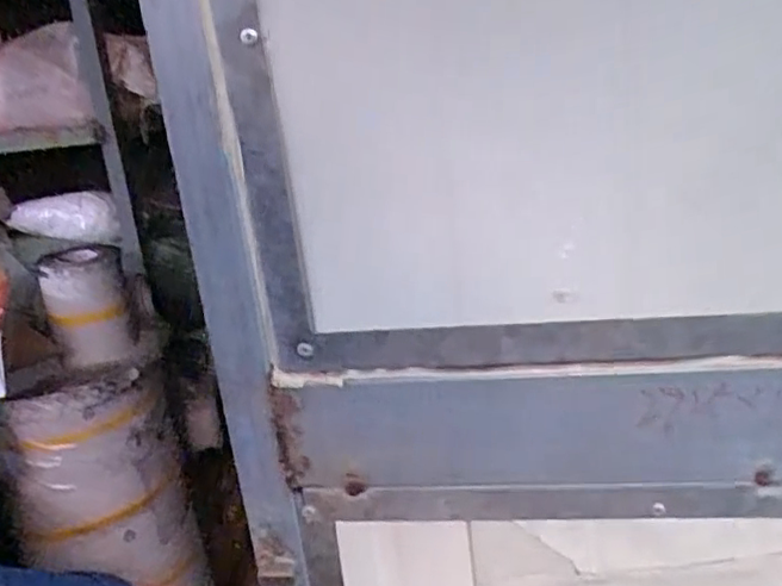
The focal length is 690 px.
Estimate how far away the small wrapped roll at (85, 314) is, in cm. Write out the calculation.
Edge pixels: (74, 248), (101, 366)
True size ~ 22.6 cm
Size in the image = sqrt((101 - 74)**2 + (366 - 248)**2) = 121 px
Distance = focal length * true size / size in the image = 690 * 22.6 / 121 = 128.9 cm
